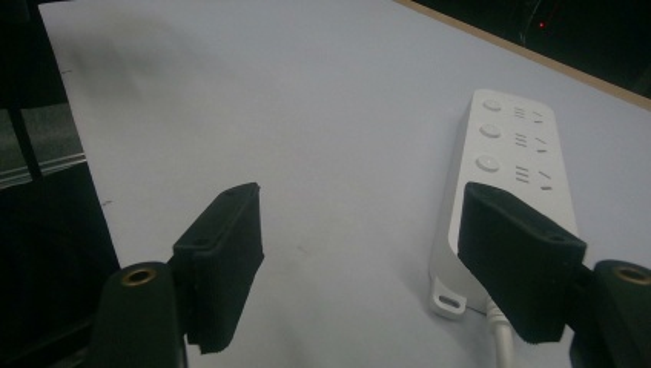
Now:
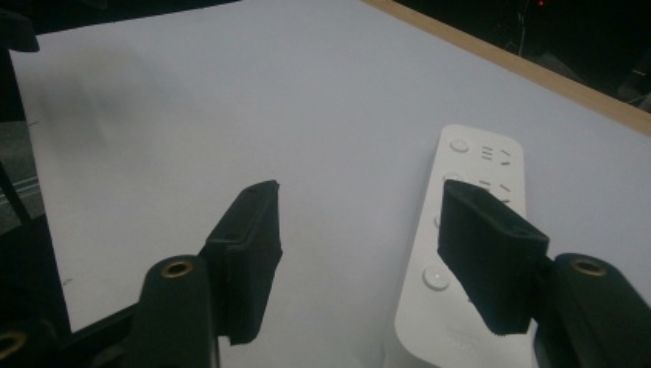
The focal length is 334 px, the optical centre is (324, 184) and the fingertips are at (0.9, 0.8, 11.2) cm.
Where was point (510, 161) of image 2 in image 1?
[543, 120]
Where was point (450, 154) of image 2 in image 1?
[484, 111]
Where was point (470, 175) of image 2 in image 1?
[506, 128]
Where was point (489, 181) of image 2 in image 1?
[524, 134]
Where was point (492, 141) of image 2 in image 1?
[523, 104]
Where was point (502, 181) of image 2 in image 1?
[538, 135]
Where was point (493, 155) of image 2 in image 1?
[526, 115]
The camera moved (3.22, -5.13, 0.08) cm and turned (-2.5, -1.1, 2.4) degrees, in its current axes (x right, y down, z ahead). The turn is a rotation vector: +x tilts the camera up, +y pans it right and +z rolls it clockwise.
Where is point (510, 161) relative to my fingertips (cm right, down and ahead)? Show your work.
Match in image 1: (543, 120)
Lens distortion: small
Without the rotation = (543, 120) rotated by (2.5, 1.1, -2.4) degrees = (551, 94)
Disparity in y = 94 - 161 = -67 px
Pixels from centre = 94 - 184 = -90 px
Depth = (focal length * move down - pixels from centre * move ahead) / disparity = (334 * (-5.13) - (-90) * 0.08) / (-67) = (-1713.42 - (-7.2)) / (-67) = -1706.22 / (-67) = 25.5 cm
Right of the camera ≈ 14.4 cm
Down from the camera ≈ -1.8 cm
From the fingertips = (right, down, depth) - fingertips = (14.4, -1.8, 25.5) - (0.9, 0.8, 11.2) = (13.5, -2.6, 14.3) cm
Would the fingertips close on that exact spot? no
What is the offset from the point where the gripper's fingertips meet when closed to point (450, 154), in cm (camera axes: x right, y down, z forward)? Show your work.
Match in image 1: (484, 111)
Lens distortion: small
Without the rotation = (484, 111) rotated by (2.5, 1.1, -2.4) degrees = (490, 88)
Disparity in y = 88 - 154 = -66 px
Pixels from centre = 88 - 184 = -96 px
Depth = (focal length * move down - pixels from centre * move ahead) / disparity = (334 * (-5.13) - (-96) * 0.08) / (-66) = (-1713.42 - (-7.68)) / (-66) = -1705.74 / (-66) = 25.8 cm
Right of the camera = (x - centre x) * depth / focal length = (450 - 324) * 25.8 / 334 = 9.7 cm
Down from the camera = (y - centre y) * depth / focal length = (154 - 184) * 25.8 / 334 = -2.3 cm
From the fingertips = (right, down, depth) - fingertips = (9.7, -2.3, 25.8) - (0.9, 0.8, 11.2) = (8.8, -3.1, 14.6) cm
Would the fingertips close on that exact spot? no
